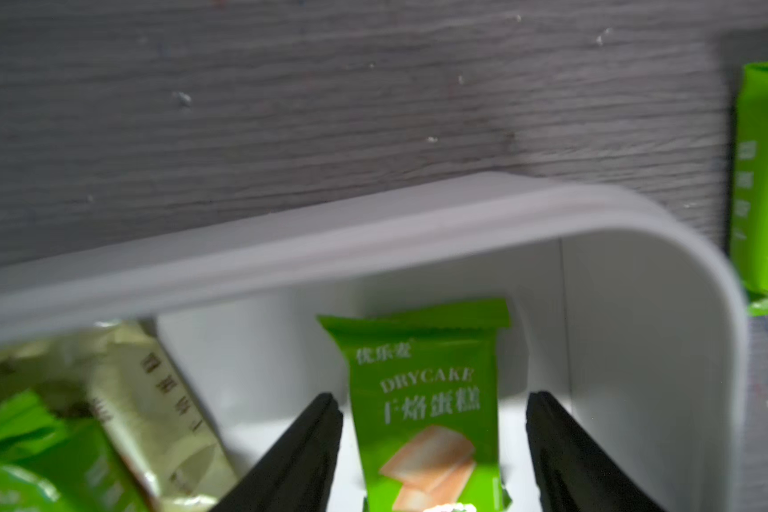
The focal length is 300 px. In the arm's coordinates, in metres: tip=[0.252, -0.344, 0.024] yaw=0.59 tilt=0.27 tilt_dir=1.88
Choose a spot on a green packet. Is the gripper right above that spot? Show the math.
Green packet: pixel (421, 358)
Where the gripper would land: (424, 413)
Error right in the image ≈ -0.001 m
Error up in the image ≈ 0.021 m
Image right, in the arm's axes = (cos(yaw), sin(yaw)) = (cos(0.59), sin(0.59)) = (0.831, 0.556)
Image up, in the arm's axes = (-sin(yaw), cos(yaw)) = (-0.556, 0.831)
Move = error right × image right + error up × image up = -0.001 × (0.831, 0.556) + 0.021 × (-0.556, 0.831) = (-0.013, 0.017) m
Goal = tip + move = (0.252, -0.344) + (-0.013, 0.017) = (0.239, -0.327) m
Distance to move = √((-0.013)² + 0.017²) = 0.021 m
Lined up (within 0.02 m)? 0.021 ≥ 0.02, so no
